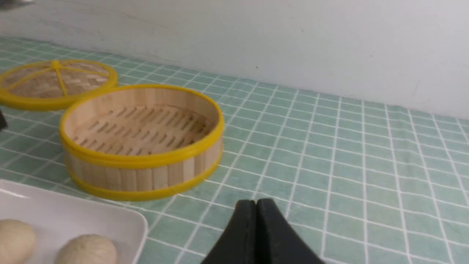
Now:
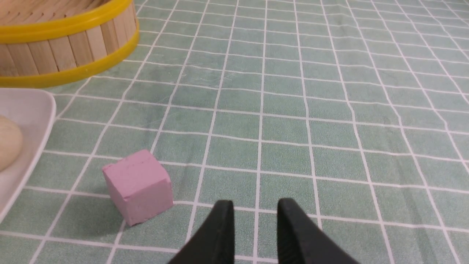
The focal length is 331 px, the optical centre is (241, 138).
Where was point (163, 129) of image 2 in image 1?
hidden
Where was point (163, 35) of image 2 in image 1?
[241, 157]
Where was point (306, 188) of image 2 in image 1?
out of view
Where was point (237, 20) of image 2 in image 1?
[307, 147]
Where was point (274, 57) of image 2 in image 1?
[339, 193]
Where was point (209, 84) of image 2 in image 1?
hidden
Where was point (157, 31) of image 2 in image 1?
[237, 152]
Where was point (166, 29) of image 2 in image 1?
[244, 150]
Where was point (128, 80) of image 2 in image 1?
[207, 202]
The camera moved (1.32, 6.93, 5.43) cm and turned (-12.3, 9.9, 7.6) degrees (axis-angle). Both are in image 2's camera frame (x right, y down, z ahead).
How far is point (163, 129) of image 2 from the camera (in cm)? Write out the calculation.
Same point in image 1: hidden, so can't triangulate
Depth ≈ 33.1 cm
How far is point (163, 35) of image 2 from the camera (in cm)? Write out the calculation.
Same point in image 1: (241, 157)
Lens distortion: small
Without the rotation = (241, 157) rotated by (12.3, -9.9, -7.6) degrees = (181, 89)
Disparity in y = 89 − 35 = 54 px
Pixels from centre = 89 − 138 = -49 px
Depth = (focal length × move down − pixels from centre × move ahead) ÷ disparity = (331 × 6.93 − (-49) × 5.43) ÷ 54 = (2293.83 − (-266.07)) ÷ 54 = 2559.9 ÷ 54 = 47.4 cm
